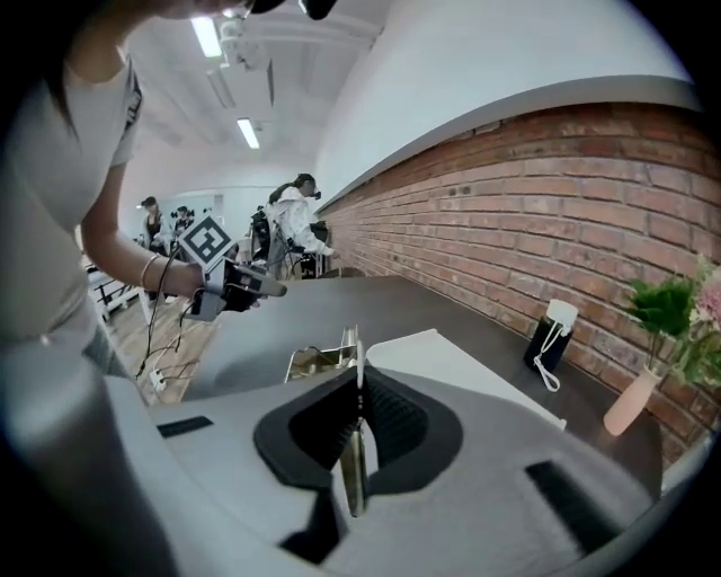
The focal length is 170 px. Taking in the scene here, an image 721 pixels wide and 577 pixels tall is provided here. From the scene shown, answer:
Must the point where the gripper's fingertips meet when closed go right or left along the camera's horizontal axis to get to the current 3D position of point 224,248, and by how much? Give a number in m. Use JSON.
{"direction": "left", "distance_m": 0.196}

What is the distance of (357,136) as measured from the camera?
3.837ft

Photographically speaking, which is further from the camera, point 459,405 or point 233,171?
point 233,171

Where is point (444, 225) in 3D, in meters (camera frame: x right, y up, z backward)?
(0.356, 0.249, -0.678)

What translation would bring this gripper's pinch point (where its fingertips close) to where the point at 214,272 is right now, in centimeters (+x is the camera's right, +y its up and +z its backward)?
(-20.9, 6.9, -9.6)

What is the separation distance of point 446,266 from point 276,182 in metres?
4.742

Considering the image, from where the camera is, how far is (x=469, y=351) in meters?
0.347

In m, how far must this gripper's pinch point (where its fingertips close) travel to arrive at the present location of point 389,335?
0.319

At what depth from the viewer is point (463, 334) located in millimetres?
417

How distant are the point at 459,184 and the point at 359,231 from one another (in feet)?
3.639

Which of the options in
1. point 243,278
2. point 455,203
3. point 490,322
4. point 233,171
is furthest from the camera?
point 233,171

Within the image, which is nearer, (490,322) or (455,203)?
(490,322)

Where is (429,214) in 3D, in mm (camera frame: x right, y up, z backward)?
(322, 329, -754)

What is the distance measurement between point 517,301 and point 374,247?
1.054 metres

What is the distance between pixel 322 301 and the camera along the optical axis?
1.901ft

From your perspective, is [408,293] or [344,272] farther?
[344,272]

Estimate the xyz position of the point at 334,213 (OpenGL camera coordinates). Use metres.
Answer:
(-0.459, 1.120, -2.601)

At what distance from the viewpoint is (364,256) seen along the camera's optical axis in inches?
60.30

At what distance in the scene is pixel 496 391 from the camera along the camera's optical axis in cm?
16.0

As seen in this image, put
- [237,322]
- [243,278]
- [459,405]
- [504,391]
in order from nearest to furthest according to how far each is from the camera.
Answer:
1. [459,405]
2. [504,391]
3. [243,278]
4. [237,322]

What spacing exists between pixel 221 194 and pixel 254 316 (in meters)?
5.279

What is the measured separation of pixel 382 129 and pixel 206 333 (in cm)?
126.0

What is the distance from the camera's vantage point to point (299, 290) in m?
0.664

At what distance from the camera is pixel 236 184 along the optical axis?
350.1cm

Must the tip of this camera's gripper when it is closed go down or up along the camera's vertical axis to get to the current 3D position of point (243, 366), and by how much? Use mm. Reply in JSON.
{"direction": "down", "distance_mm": 103}

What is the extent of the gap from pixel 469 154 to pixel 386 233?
703mm

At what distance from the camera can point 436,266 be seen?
74.1cm
